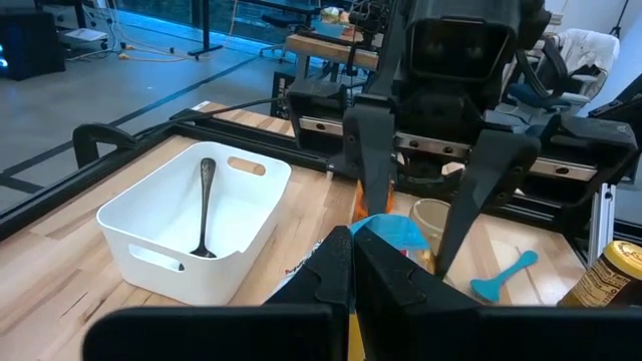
- measured depth of the spot at 114,35: 394.1 centimetres
- the spot at 166,239 camera range: 38.8 centimetres
- distant one of the spot at 228,62, the spot at 45,228: the spot at 228,62
- closest to lens, the spot at 184,213 or the spot at 316,304: the spot at 316,304
- the spot at 232,47 distance to camera: 464.2 centimetres
- distance from the spot at 45,228 to the spot at 232,47: 481.2 centimetres
- line length the spot at 166,239 to the spot at 316,304: 38.2 centimetres
